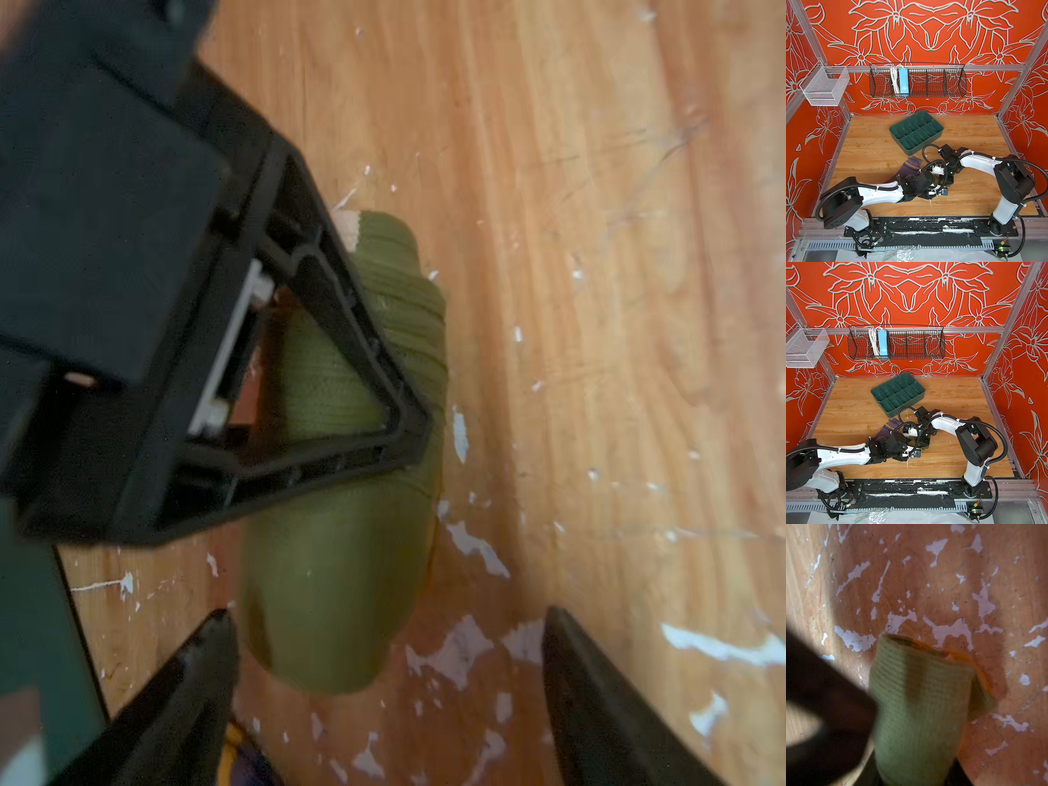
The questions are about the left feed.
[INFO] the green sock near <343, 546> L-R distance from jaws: Left by 8 millimeters.
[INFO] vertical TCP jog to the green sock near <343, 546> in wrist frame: Up by 7 millimeters.
